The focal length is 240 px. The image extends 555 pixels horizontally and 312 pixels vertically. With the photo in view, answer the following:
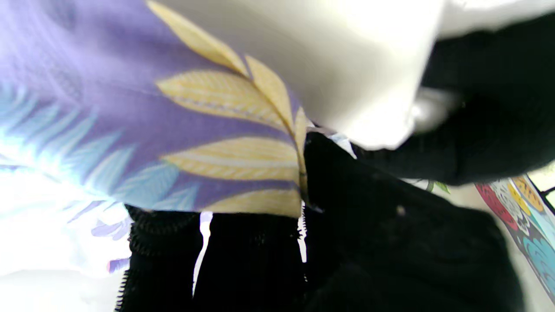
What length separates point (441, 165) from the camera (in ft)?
0.376

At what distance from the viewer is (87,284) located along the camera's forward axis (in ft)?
1.276

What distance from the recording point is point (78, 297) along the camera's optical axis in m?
0.378

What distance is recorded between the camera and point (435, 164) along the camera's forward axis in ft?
0.378

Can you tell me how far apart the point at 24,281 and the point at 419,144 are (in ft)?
1.945

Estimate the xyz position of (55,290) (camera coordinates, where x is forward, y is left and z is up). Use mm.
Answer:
(380, 354, -217)

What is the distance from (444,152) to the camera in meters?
0.112

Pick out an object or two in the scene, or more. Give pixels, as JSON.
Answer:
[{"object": "printed cloth", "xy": [129, 129]}, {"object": "white pillow", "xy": [356, 60]}]

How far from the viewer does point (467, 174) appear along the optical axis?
112mm

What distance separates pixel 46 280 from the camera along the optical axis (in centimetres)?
38.7

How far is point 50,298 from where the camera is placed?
0.373 meters

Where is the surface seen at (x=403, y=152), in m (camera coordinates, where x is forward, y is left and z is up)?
(0.118, -0.065, 0.003)
